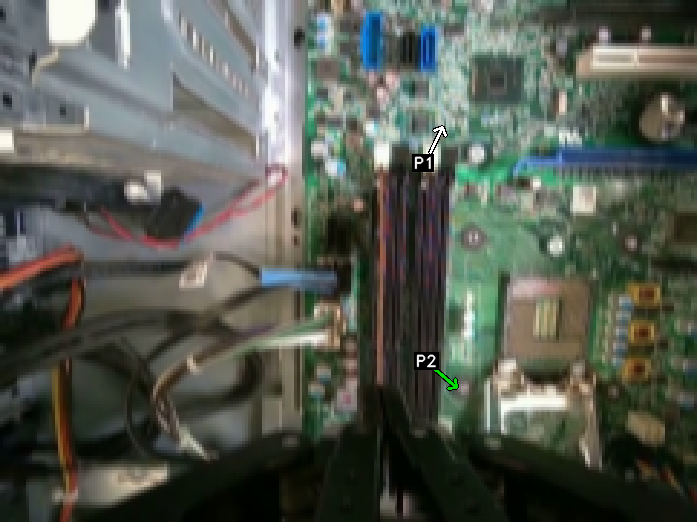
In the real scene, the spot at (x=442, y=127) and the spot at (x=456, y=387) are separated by 12.6 centimetres, point to point.
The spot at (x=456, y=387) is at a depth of 21.5 centimetres.
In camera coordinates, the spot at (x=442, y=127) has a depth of 19.8 centimetres.
